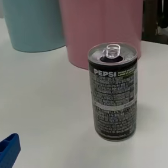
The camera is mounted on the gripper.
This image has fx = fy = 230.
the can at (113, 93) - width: 2 inches
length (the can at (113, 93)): 4 inches
